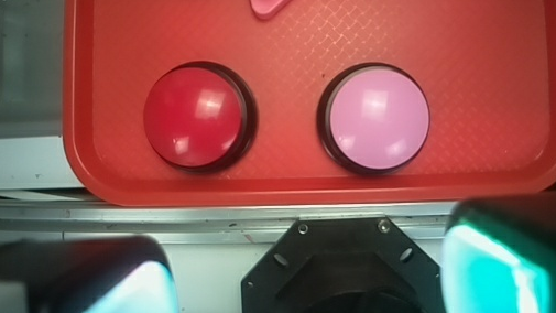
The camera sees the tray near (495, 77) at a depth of 12 in.
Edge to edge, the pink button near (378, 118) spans 3 in.
